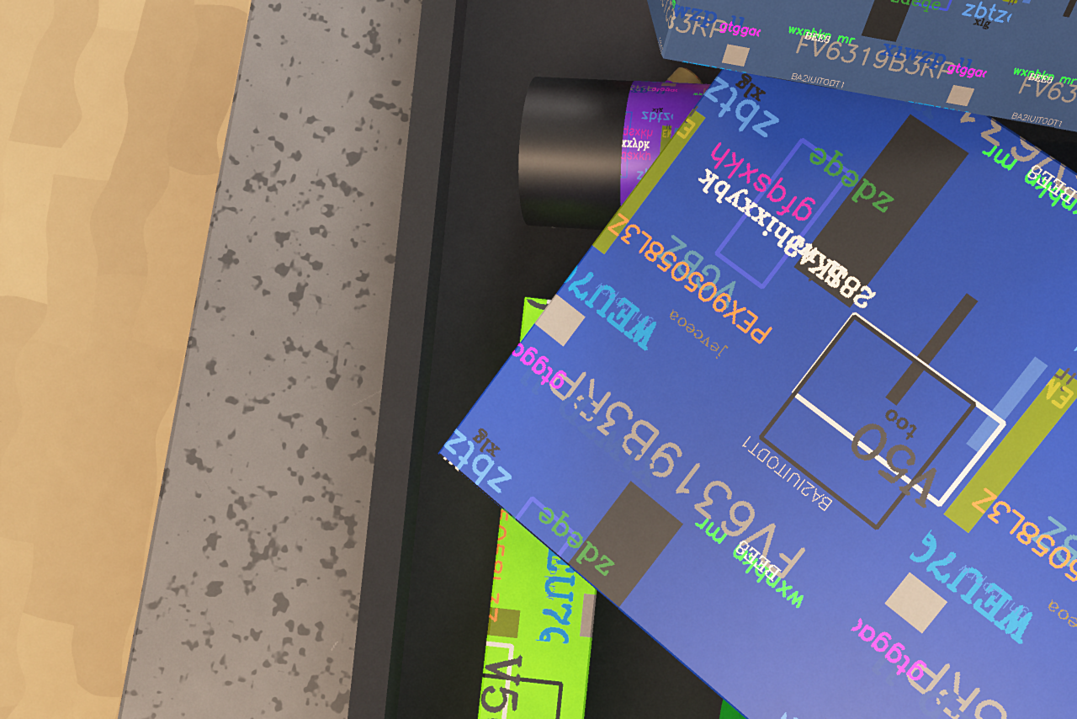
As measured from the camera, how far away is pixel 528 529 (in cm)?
52.7

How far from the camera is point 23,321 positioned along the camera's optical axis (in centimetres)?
153.1

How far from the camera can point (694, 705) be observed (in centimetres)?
61.4

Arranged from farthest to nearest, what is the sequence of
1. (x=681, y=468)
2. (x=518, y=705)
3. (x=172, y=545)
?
(x=172, y=545)
(x=518, y=705)
(x=681, y=468)

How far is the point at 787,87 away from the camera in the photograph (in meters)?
0.512

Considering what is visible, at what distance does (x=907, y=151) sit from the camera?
497mm

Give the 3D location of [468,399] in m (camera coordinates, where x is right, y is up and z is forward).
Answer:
(-0.030, -0.017, 0.634)

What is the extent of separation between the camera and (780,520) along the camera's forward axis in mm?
499

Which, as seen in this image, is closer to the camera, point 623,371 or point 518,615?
point 623,371

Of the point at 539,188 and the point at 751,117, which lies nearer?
the point at 751,117

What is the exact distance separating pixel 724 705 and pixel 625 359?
16.4 centimetres

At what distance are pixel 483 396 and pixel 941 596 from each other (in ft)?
0.562

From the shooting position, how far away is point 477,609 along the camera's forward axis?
619mm

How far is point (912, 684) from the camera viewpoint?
480 mm

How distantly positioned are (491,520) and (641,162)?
163mm

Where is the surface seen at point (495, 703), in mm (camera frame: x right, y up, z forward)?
(-16, -130, 568)

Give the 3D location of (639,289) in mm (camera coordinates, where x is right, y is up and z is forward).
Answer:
(35, 24, 522)

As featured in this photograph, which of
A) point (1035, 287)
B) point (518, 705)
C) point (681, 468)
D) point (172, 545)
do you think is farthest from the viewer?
point (172, 545)

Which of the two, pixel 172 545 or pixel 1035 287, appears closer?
pixel 1035 287

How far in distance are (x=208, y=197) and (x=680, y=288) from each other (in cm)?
112.1

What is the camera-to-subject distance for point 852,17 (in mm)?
442

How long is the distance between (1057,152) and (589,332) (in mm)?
194

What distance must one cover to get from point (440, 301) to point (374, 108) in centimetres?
9.2
